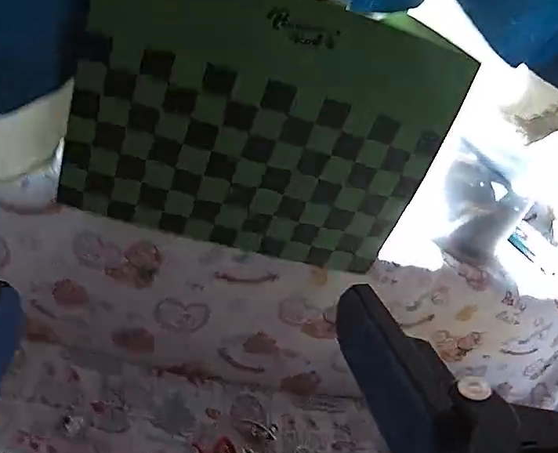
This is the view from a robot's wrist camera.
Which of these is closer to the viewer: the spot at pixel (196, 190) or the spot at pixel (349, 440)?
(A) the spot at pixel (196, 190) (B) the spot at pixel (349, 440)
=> A
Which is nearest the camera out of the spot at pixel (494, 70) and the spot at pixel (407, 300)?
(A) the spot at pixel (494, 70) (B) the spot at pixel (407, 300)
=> A
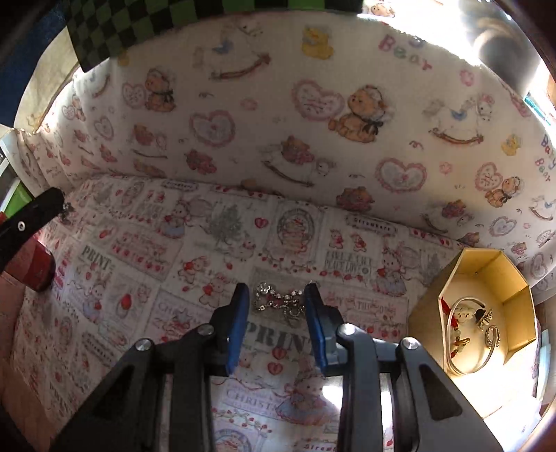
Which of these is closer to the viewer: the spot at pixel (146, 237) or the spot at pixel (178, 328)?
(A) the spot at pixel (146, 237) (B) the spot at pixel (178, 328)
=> B
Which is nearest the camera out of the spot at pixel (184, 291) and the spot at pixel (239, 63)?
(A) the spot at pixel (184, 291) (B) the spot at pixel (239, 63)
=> B
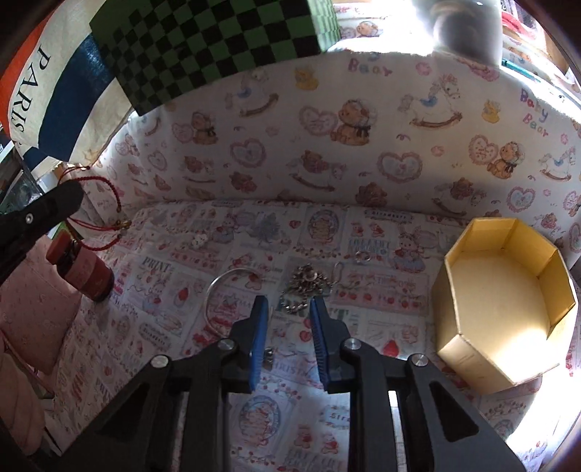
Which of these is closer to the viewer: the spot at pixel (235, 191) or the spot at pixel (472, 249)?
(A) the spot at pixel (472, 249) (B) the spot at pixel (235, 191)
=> A
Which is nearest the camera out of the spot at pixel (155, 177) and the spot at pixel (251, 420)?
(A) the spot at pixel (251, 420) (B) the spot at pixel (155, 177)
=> A
